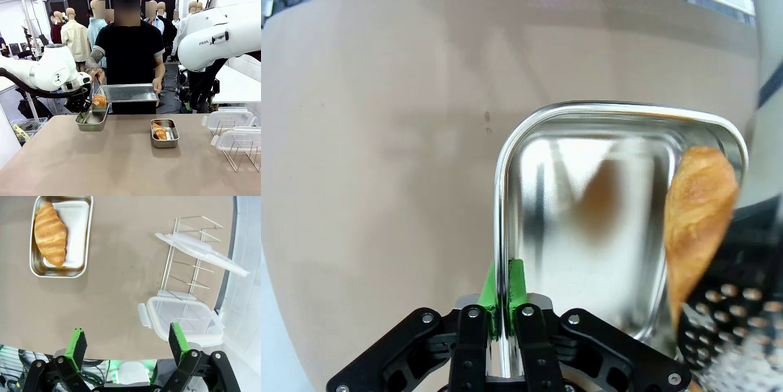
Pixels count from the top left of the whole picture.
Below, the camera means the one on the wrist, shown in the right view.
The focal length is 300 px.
distance camera to the container at x=587, y=212 (m)	0.283
est. distance the container at x=587, y=212 to pixel x=350, y=98 (m)	0.281
measured depth of pixel x=287, y=220 (m)	0.288
pixel x=336, y=254 range from camera (m)	0.301
pixel x=318, y=363 ↔ pixel x=475, y=285 distance (m)	0.303
distant one of pixel x=514, y=21, pixel x=318, y=363	pixel x=318, y=363
dist pixel x=514, y=21 to pixel x=336, y=254 (m)	0.330
pixel x=481, y=279 depth from viewpoint (m)	0.319
